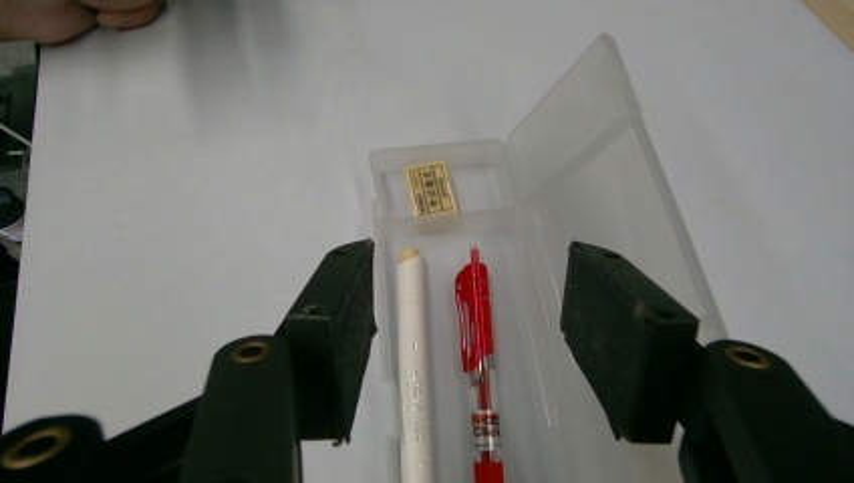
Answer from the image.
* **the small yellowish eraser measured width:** 2 cm
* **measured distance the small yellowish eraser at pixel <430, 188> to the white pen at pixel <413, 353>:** 8 cm
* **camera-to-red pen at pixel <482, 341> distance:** 19 cm
